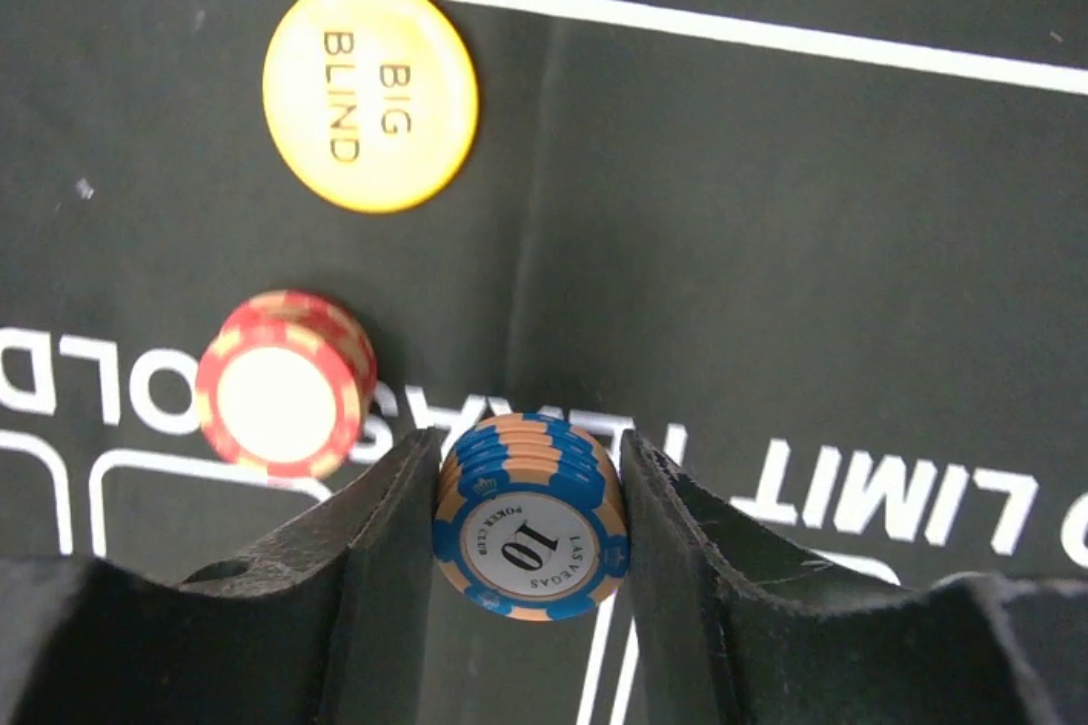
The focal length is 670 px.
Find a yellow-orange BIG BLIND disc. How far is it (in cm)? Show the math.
Location: (369, 76)
Opposite edges: (265, 100), (477, 100)
Size in the image = 477 - 265 = 212 px
Real size ≈ 4.8 cm
Depth = focal length * real size / size in the image = 670 * 4.8 / 212 = 15.2 cm
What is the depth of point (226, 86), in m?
0.153
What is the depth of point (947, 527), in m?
0.177
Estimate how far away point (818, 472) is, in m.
0.174
